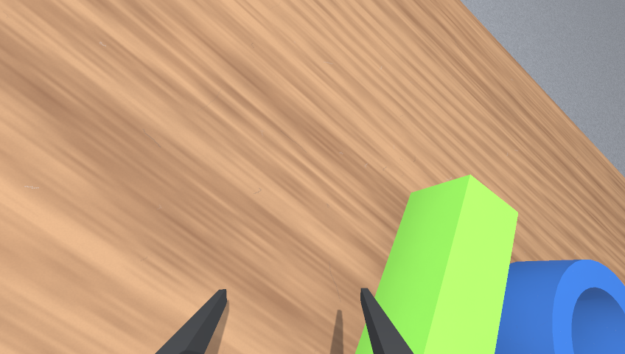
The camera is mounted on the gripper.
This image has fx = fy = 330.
1. Which one's further back, the spot at (199, 259) or the spot at (218, 103)?
the spot at (218, 103)
2. How far is the block at (448, 270) from where the picture was taken?
~6.7 in
3. Determine whether the spot at (353, 57) is located at a distance greater than 8 in from the camera. Return a boolean.
true
4. Tell me how far into the scene the spot at (62, 23) sits, measured from the camera.
~6.7 in
5. The spot at (255, 263) — depth?
~7.1 in
